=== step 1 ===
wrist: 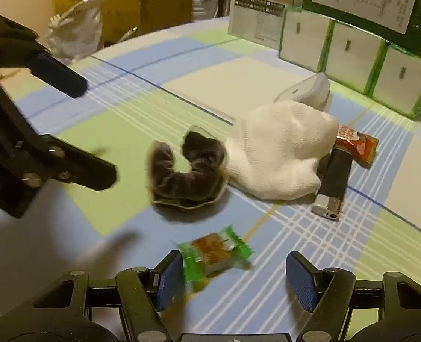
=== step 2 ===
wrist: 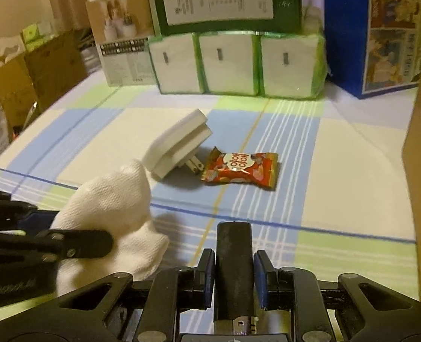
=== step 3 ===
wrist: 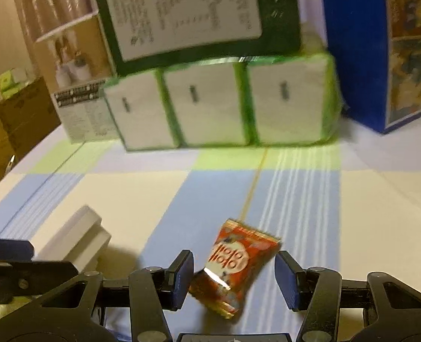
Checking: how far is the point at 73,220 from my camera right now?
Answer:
0.166 m
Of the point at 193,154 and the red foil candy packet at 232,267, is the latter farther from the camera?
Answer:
No
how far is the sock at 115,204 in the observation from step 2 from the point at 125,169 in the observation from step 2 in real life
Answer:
0.026 m
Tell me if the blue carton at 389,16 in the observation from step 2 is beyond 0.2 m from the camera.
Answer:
Yes
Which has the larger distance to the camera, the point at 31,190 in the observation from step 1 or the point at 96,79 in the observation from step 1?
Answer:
The point at 96,79 in the observation from step 1
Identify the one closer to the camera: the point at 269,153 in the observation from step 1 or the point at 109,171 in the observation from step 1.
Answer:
The point at 109,171 in the observation from step 1
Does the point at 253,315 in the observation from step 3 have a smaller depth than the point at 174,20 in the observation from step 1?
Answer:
Yes
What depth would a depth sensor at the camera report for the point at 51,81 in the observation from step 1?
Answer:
0.185 m
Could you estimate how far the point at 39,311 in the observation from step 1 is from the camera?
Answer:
0.059 m
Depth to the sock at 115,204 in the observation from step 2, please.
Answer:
0.176 m
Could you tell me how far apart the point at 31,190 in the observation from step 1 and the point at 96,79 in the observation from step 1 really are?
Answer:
0.313 m
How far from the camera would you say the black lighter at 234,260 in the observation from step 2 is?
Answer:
0.138 m
